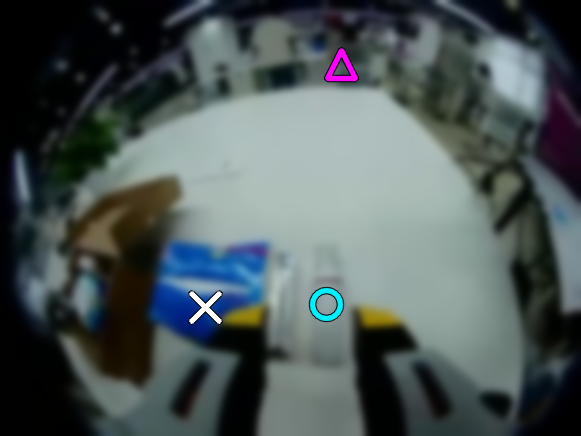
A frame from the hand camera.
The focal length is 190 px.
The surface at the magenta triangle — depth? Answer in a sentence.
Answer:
In this image, the depth of the surface at the magenta triangle is roughly 5.4 feet.
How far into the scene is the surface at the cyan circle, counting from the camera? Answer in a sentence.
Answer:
As far as I can tell, the surface at the cyan circle is 0.6 feet from the camera.
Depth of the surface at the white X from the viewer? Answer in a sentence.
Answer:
The surface at the white X is at a depth of 0.5 feet.
